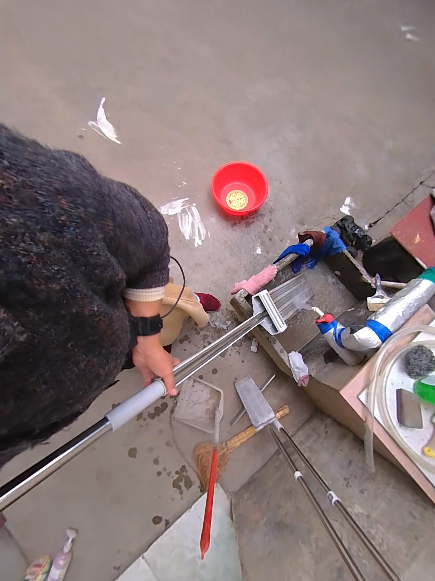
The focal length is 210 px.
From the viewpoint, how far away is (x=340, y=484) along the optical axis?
0.762 meters

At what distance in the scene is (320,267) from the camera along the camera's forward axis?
1.119 m

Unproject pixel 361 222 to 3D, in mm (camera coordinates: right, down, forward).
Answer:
(1001, -475, 1431)

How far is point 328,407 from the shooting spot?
40.87 inches

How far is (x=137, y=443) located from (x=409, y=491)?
3.859 ft

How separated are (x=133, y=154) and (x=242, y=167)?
783mm

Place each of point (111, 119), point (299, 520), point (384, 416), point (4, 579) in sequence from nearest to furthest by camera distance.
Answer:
point (384, 416), point (299, 520), point (4, 579), point (111, 119)

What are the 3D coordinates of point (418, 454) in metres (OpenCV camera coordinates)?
(0.522, 0.425, 0.533)

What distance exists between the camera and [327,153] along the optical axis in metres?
1.485

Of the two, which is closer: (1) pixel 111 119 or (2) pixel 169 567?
(2) pixel 169 567

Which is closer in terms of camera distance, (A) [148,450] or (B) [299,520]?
(B) [299,520]

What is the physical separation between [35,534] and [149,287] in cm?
164.4

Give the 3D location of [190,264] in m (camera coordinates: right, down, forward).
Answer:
(-0.178, -0.170, 1.346)

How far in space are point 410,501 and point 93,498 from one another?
1.415 m

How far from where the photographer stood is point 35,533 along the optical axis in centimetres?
105.0

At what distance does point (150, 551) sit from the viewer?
3.438ft

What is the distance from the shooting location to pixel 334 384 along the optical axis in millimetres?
727

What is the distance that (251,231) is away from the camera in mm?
1418

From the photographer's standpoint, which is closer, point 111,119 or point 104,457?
point 104,457

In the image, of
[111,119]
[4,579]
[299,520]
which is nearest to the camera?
[299,520]

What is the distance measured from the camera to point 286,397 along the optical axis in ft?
3.885

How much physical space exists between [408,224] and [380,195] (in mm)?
554

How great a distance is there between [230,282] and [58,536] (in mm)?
1609
